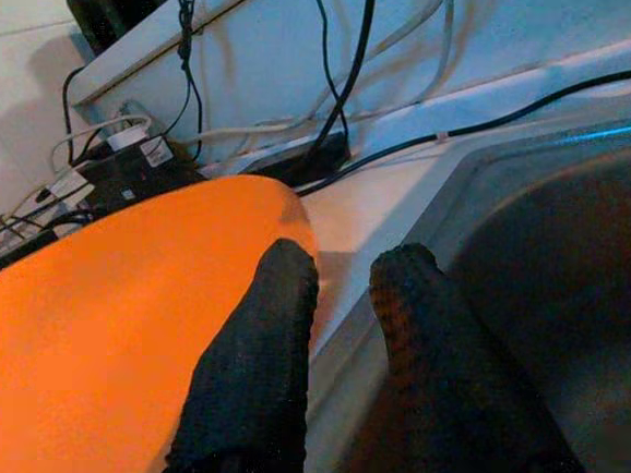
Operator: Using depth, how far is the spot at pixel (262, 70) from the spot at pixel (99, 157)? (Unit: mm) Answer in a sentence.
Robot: From the spot at pixel (262, 70) to the spot at pixel (99, 157) it is 275 mm.
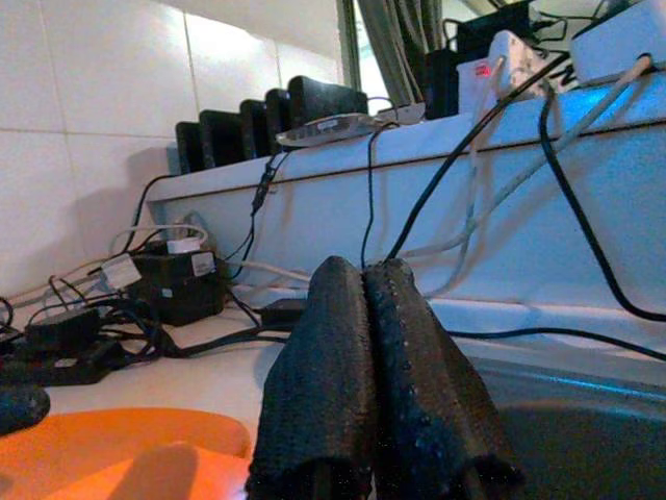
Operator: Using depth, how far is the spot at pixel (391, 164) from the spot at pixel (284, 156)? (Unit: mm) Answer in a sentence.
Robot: From the spot at pixel (391, 164) to the spot at pixel (284, 156) it is 161 mm.
